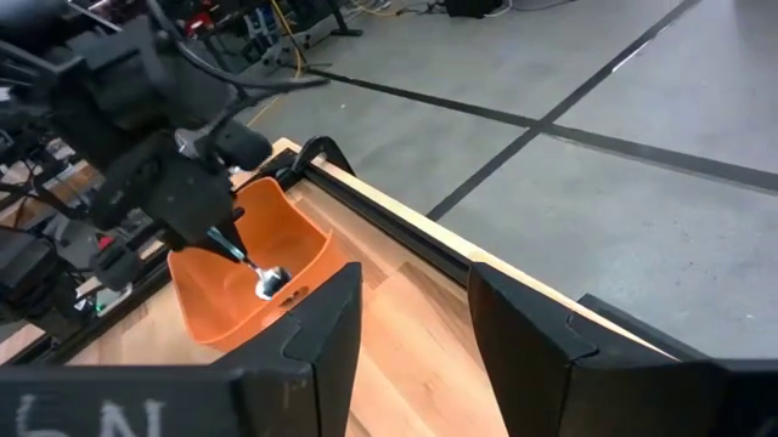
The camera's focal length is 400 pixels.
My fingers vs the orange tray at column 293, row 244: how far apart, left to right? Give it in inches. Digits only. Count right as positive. -4.9
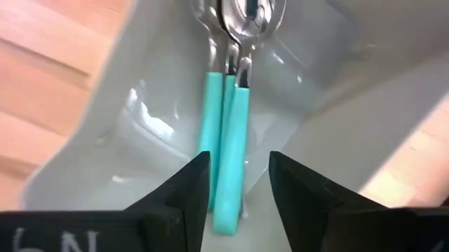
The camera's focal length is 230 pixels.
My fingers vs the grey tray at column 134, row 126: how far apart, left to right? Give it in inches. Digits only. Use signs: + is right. -3.2
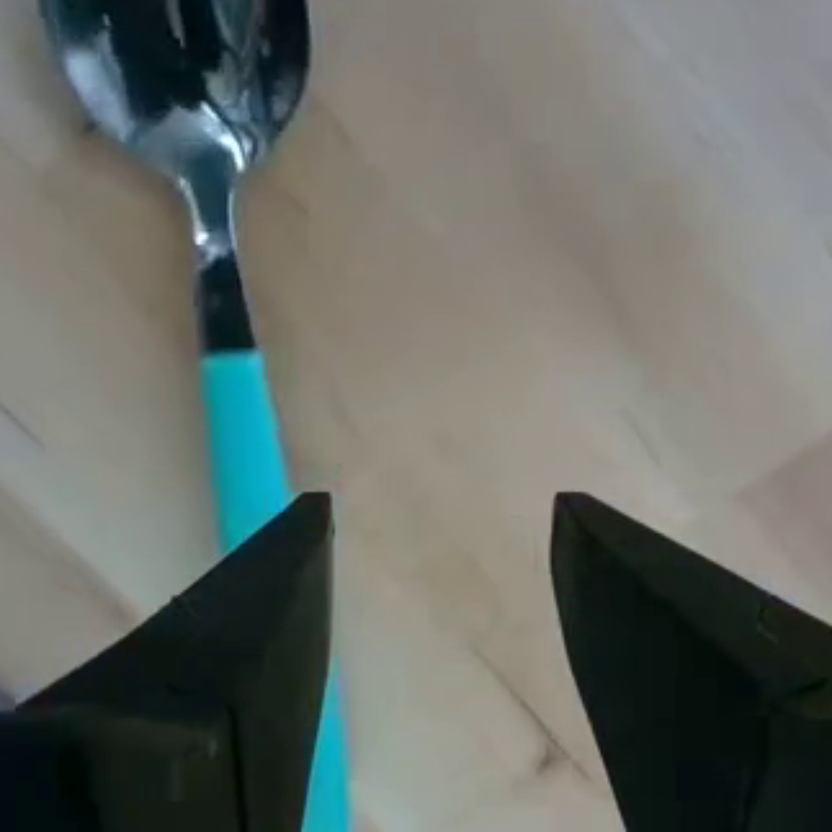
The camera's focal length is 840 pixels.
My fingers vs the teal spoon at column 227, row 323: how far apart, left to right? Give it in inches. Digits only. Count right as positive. -1.4
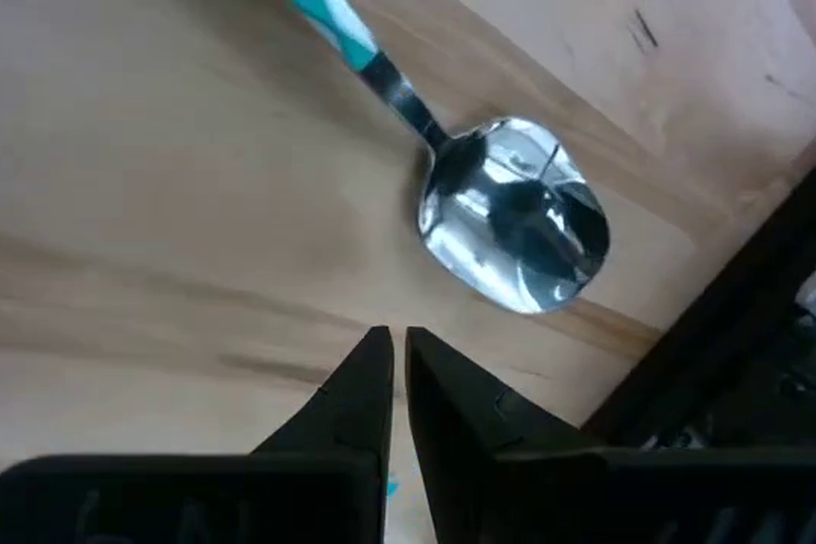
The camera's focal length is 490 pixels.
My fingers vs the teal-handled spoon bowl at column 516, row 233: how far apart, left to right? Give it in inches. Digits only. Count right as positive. +1.0
